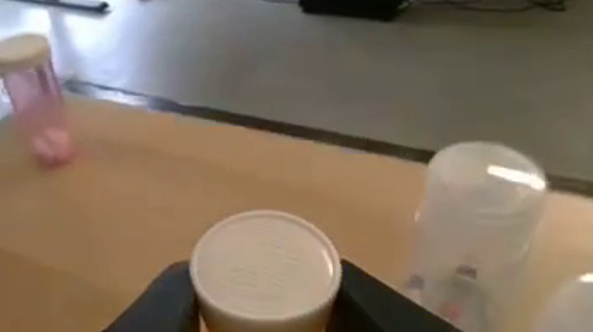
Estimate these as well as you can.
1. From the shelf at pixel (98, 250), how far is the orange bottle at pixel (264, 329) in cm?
15.3 cm
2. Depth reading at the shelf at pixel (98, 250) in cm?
21.9 cm
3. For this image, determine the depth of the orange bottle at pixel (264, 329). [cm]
8.7 cm
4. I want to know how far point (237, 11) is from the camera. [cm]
286.1 cm
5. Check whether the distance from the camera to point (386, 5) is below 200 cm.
no
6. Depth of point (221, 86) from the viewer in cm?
229.7 cm
